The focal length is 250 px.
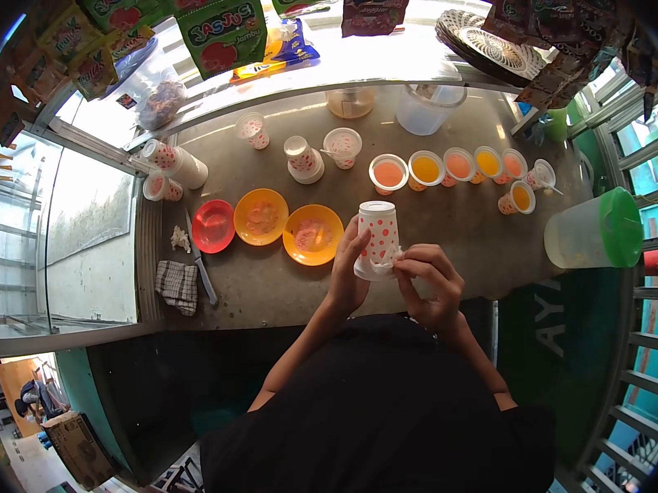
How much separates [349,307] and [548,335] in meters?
1.10

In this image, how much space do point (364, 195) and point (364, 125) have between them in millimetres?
177

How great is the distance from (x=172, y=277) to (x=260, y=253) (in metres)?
0.23

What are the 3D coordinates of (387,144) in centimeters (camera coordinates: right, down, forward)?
(13.4, -23.3, 53.3)

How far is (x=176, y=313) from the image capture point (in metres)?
0.53

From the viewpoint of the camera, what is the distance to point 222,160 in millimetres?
573

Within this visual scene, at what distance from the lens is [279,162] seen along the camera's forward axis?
554 millimetres

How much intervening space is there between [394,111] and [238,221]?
446 millimetres

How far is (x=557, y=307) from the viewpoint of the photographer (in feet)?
2.36

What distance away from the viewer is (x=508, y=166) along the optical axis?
46.1cm

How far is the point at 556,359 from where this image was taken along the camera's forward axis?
0.62 metres

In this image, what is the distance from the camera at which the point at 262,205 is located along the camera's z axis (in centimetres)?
54.1

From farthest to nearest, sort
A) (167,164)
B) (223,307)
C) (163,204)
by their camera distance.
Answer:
(163,204)
(223,307)
(167,164)

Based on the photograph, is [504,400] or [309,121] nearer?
[504,400]

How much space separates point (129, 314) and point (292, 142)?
52.6 centimetres

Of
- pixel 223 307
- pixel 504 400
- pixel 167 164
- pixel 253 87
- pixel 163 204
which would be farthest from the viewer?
pixel 163 204

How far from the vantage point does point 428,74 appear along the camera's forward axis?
38.7 centimetres

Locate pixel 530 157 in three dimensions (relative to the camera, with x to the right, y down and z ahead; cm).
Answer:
(54.5, -24.9, 49.3)

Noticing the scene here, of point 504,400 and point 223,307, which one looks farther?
point 223,307

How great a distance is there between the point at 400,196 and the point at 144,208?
605mm

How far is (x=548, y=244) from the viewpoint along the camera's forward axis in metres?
0.45

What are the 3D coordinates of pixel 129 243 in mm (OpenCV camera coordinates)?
(-474, -10, 464)
